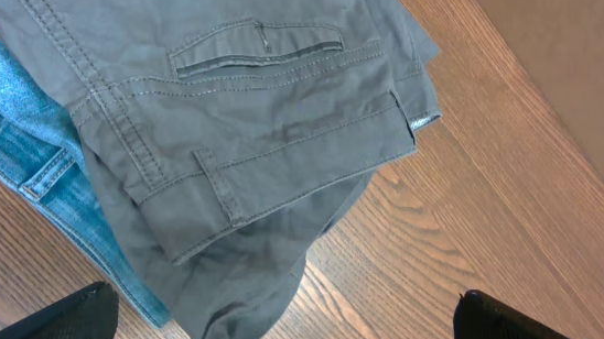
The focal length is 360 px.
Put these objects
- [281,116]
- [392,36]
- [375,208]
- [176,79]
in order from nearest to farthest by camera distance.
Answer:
[176,79]
[281,116]
[392,36]
[375,208]

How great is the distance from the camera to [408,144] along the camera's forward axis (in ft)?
0.845

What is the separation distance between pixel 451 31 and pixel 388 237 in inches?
10.01

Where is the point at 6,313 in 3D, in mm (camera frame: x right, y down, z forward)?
(-183, 89, 211)

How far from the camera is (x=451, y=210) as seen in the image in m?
0.374

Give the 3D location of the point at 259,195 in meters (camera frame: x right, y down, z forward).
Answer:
(-0.025, 0.015, 0.209)

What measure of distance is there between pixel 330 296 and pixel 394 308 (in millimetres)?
67

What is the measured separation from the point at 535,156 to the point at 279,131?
36.9 centimetres

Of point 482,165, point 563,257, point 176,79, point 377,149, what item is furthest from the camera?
point 563,257

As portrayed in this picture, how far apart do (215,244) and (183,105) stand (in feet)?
0.265

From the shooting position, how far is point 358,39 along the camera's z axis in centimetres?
26.5

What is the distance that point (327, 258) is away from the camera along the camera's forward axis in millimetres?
307

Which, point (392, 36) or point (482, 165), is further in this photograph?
point (482, 165)

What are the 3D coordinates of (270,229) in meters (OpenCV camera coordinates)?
(-0.019, 0.036, 0.213)

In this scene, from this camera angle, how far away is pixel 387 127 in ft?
0.840

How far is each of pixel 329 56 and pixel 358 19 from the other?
0.043 m

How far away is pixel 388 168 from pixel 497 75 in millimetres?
211

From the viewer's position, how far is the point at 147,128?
0.188 metres

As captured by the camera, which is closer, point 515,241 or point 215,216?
point 215,216

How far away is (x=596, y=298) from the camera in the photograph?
44.9cm

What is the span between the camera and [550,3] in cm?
40.0

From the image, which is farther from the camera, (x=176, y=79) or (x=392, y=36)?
(x=392, y=36)

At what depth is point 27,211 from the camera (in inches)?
8.81
